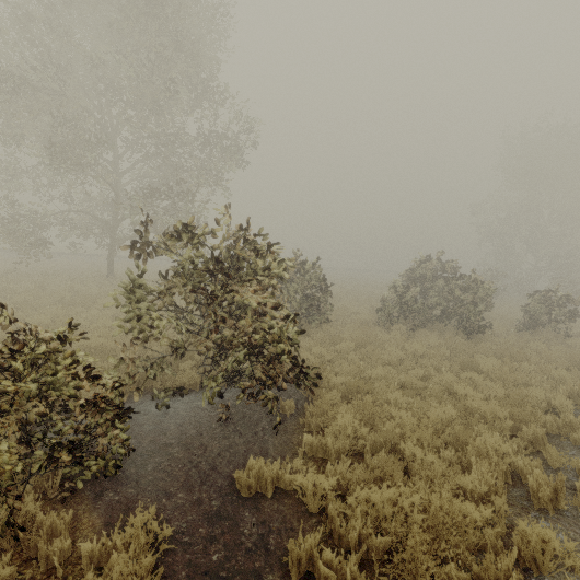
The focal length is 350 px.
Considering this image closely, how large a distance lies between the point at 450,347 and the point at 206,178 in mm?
15315

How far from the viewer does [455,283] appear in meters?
14.9

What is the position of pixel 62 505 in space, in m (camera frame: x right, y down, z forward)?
(-2.72, 2.59, 4.16)

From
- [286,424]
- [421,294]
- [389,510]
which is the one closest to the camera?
[389,510]

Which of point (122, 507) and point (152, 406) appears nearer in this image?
point (122, 507)

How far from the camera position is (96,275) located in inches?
868

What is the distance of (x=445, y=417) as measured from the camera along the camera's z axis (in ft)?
21.3

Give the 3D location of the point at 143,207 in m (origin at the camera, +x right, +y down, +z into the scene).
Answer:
(-7.39, -4.14, 18.14)

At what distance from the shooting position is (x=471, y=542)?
12.6ft

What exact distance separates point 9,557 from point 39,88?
65.0 ft

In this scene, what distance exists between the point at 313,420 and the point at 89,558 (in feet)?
12.4

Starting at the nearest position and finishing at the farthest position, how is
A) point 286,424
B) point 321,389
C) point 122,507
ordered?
point 122,507 < point 286,424 < point 321,389

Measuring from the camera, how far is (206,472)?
16.4 feet

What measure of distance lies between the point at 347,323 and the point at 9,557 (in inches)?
531

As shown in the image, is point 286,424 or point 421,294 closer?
point 286,424

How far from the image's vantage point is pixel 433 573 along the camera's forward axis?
3.44 metres

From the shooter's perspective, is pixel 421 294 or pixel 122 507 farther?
pixel 421 294

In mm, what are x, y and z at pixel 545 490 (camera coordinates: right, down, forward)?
(3438, 2709, 4524)
